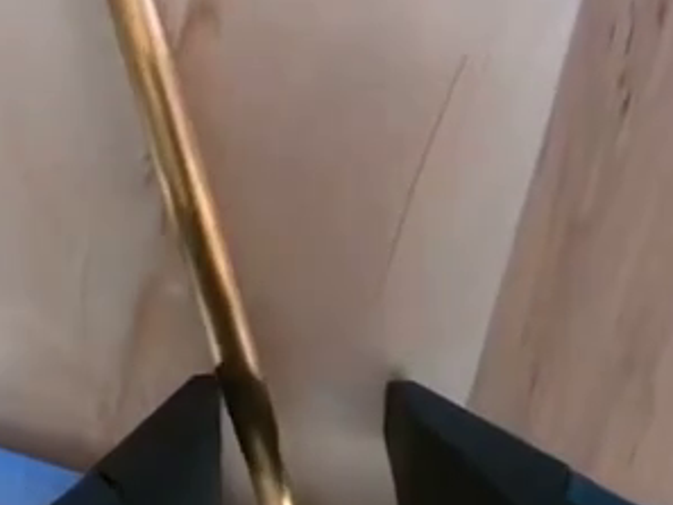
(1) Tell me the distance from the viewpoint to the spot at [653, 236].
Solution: About 92 millimeters
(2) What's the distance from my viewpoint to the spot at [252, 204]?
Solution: About 89 millimeters
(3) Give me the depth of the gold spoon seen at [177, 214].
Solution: About 86 millimeters
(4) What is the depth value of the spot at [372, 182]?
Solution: About 88 millimeters
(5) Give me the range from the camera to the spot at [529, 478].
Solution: About 75 millimeters
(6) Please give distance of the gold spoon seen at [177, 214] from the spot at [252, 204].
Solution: About 9 millimeters
